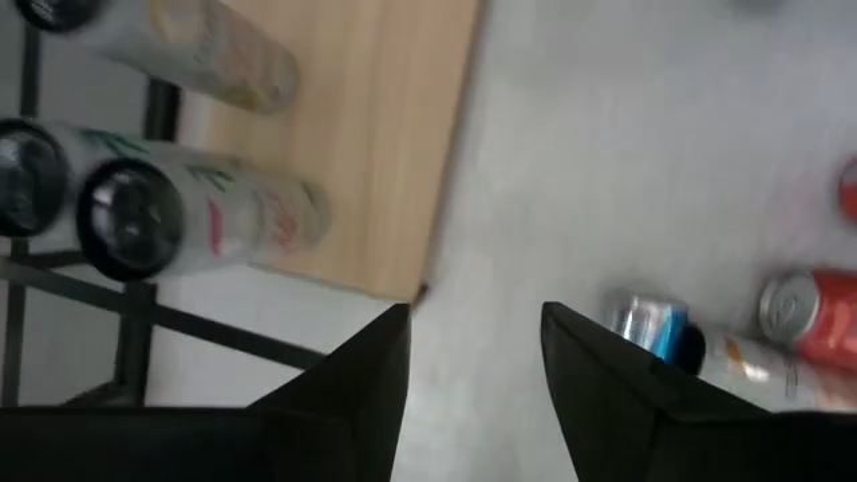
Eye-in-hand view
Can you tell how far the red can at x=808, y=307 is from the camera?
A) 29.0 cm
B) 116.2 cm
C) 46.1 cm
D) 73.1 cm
A) 29.0 cm

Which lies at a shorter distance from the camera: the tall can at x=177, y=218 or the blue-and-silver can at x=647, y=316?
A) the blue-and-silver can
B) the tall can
B) the tall can

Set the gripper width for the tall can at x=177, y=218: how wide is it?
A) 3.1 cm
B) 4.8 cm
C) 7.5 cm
B) 4.8 cm

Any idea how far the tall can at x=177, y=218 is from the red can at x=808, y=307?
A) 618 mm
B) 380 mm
B) 380 mm

